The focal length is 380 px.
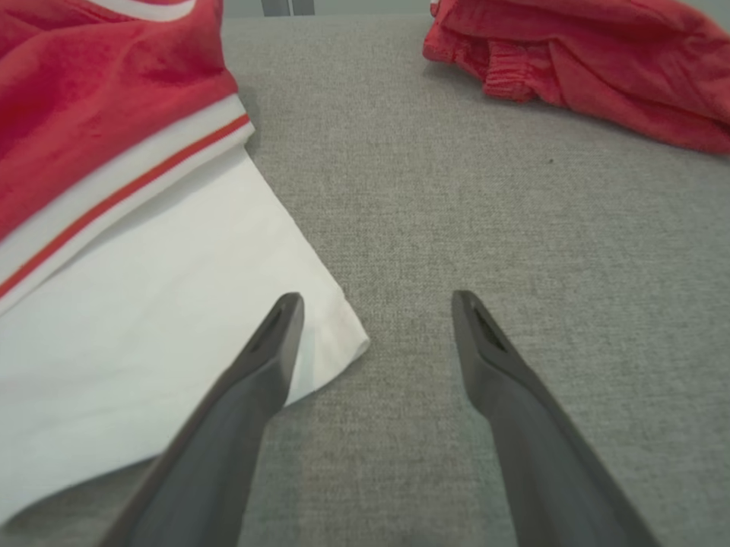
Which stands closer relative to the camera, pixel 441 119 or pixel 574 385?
pixel 574 385

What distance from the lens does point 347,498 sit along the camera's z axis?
3.79 inches

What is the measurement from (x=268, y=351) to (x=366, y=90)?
162 millimetres

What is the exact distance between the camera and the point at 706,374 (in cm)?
11.3

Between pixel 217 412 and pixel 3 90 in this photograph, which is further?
pixel 3 90

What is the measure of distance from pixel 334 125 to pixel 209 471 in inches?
6.11

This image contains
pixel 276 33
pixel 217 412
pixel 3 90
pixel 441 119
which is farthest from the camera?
pixel 276 33

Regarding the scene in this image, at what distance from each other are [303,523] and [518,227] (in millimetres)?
120

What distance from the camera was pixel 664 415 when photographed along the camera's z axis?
10.7cm

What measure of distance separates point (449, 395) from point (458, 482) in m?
0.022

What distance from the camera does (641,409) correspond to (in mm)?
108

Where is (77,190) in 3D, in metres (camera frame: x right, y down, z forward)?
(-0.100, -0.029, 0.128)

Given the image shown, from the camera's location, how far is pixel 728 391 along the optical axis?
0.362ft

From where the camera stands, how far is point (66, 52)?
134 millimetres

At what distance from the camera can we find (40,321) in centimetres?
11.6

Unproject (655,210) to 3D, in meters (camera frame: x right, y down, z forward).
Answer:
(0.117, -0.026, 0.149)

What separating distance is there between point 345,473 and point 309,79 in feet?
0.631

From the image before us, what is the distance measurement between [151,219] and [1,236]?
0.149 ft

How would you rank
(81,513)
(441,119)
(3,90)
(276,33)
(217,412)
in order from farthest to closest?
(276,33) → (441,119) → (3,90) → (81,513) → (217,412)

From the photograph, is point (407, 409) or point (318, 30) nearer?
point (407, 409)

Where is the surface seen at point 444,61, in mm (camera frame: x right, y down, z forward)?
(42, -111, 194)

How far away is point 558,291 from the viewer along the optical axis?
0.420 feet

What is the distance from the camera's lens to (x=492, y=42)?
0.174m
